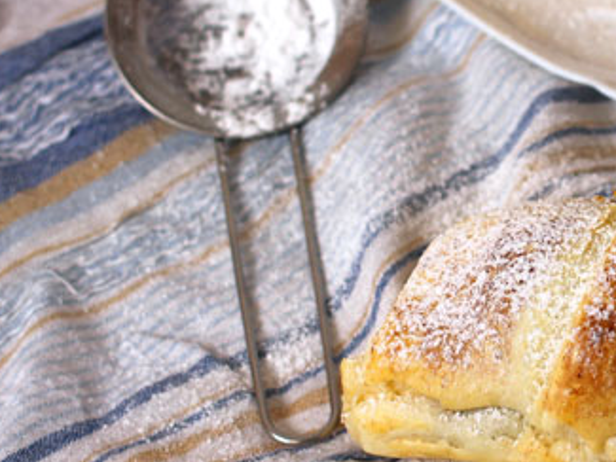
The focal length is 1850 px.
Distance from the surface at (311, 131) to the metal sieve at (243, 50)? 30 millimeters
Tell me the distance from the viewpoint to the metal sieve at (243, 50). 502 millimeters
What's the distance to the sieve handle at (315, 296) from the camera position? 462 millimeters
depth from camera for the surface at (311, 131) 496 millimeters
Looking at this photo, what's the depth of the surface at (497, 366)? 406 millimeters
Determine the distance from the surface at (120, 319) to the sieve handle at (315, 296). 49 millimeters
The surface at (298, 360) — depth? 456 millimeters
